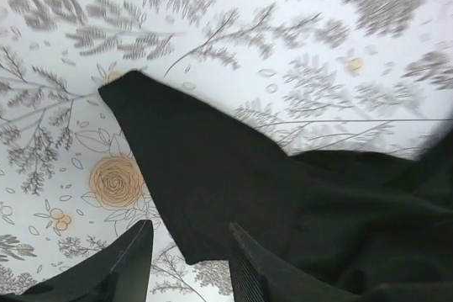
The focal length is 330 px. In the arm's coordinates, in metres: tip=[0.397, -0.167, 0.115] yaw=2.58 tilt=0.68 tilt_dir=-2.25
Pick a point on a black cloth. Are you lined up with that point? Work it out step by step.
Black cloth: at (361, 220)
Going straight down, the gripper lands at: (176, 187)
Gap right in the image ≈ 0.130 m
Gap up in the image ≈ -0.020 m
Image right, in the arm's axes = (cos(yaw), sin(yaw)) = (cos(2.58), sin(2.58)) = (-0.846, 0.533)
Image up, in the arm's axes = (-sin(yaw), cos(yaw)) = (-0.533, -0.846)
Move = gap right × image right + gap up × image up = 0.130 × (-0.846, 0.533) + (-0.020) × (-0.533, -0.846) = (-0.099, 0.086) m
New position = tip + move = (0.397, -0.167) + (-0.099, 0.086) = (0.298, -0.081) m
Distance to move = √((-0.099)² + 0.086²) = 0.131 m
Lined up (within 0.02 m)? 0.131 ≥ 0.02, so no
